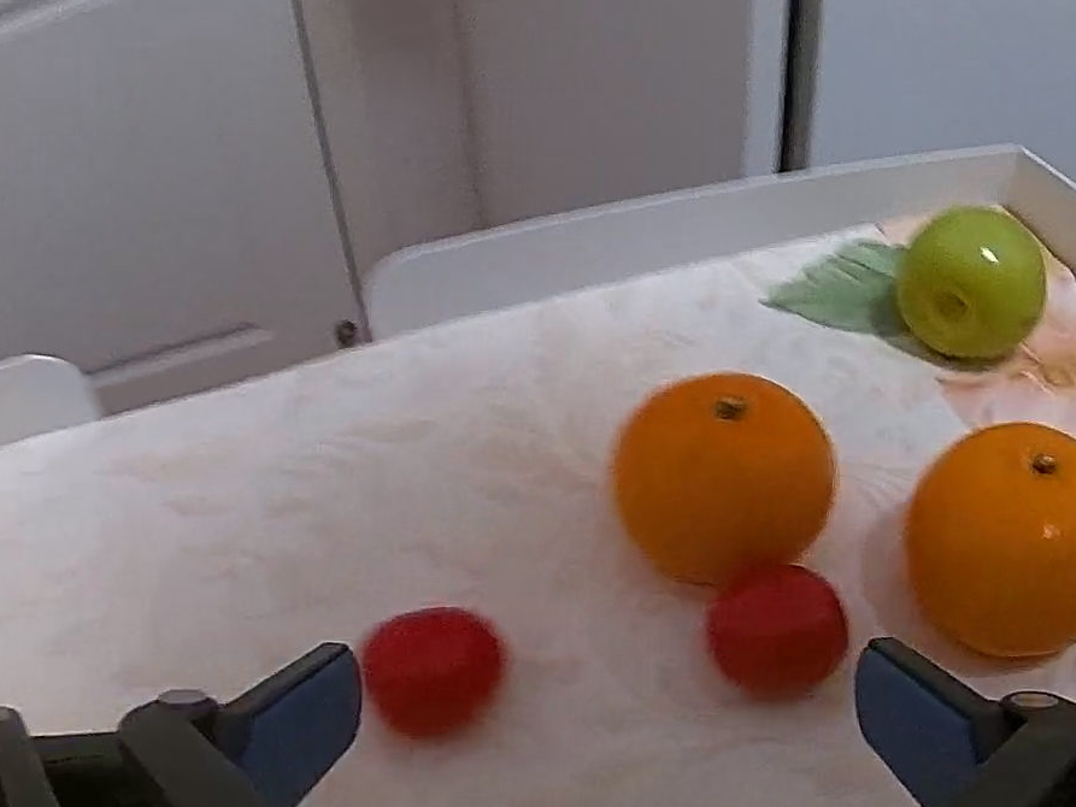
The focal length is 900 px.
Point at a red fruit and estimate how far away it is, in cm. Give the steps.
Pixel: (780, 635)
Edges: (711, 652), (843, 611)
Size in pixels = √((843 − 711)² + (652 − 611)²) = 138 px
Real size ≈ 3.2 cm
Depth = focal length × real size ÷ size in pixels = 900 × 3.2 ÷ 138 = 20.9 cm
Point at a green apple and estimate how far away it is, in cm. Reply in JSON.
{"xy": [974, 265], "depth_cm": 27.2}
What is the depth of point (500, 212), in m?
1.109
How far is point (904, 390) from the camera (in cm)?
29.1
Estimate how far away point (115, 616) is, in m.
0.231
